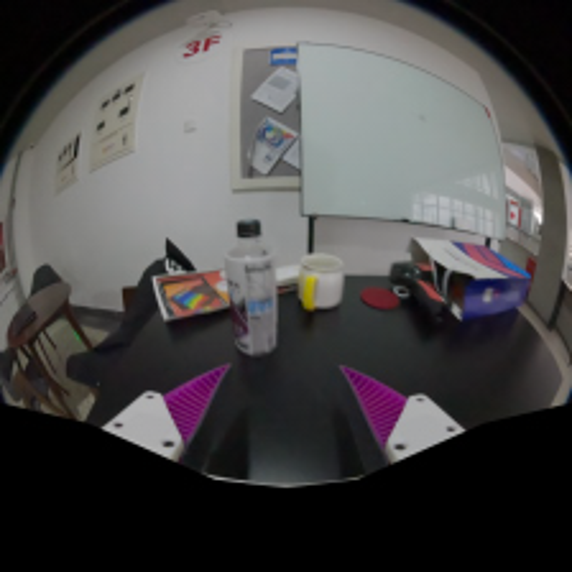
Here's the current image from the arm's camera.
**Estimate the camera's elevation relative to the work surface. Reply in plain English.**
The camera is at 23.3 cm.

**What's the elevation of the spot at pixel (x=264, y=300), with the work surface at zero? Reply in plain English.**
It's 9.0 cm up.

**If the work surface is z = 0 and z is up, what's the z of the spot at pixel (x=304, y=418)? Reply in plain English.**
It's 0.0 cm up.

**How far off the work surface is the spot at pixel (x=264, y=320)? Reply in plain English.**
Its height is 6.0 cm.

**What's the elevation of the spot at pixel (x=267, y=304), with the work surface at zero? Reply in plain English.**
Its height is 8.3 cm.

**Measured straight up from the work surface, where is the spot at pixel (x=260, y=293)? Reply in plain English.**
It's 10.1 cm up.

